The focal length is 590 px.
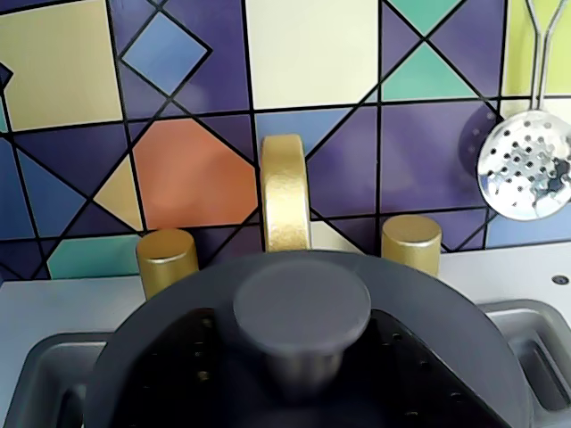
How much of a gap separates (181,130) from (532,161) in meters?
0.152

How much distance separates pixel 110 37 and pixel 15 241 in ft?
0.361

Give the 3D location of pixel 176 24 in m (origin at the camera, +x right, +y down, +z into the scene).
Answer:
(-0.050, -0.073, 0.223)

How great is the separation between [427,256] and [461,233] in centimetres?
5.5

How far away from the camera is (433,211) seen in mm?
278

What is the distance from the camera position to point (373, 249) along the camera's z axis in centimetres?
28.5

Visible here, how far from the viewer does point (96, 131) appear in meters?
0.241

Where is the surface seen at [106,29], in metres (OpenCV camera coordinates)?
(-0.078, -0.071, 0.222)

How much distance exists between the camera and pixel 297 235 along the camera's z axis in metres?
0.185

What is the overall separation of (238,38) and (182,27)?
22 millimetres

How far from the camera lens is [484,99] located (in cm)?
25.2

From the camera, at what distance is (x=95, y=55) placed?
0.742 ft

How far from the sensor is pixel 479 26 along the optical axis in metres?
0.236

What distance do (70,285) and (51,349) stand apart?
0.186 ft

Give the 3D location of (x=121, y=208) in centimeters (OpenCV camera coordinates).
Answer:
(-8.3, -0.1, 26.0)

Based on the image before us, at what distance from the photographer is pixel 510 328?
23.9 cm

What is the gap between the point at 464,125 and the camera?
10.13 inches

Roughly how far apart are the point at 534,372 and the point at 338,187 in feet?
0.377
